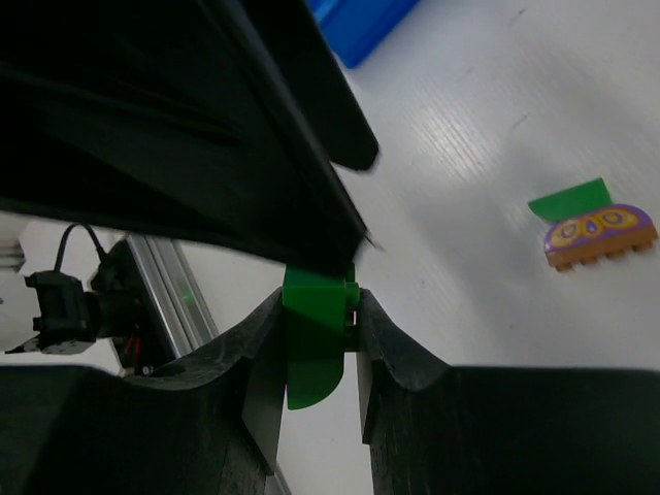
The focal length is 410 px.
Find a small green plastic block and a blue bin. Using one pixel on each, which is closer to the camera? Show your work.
Small green plastic block: pixel (573, 201), depth ≈ 27.1 cm
Blue bin: pixel (354, 25), depth ≈ 35.0 cm
Comparison: 27.1 < 35.0
Closer to the camera: small green plastic block
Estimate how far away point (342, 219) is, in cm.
8.4
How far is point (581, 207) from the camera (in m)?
0.27
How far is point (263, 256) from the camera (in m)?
0.09
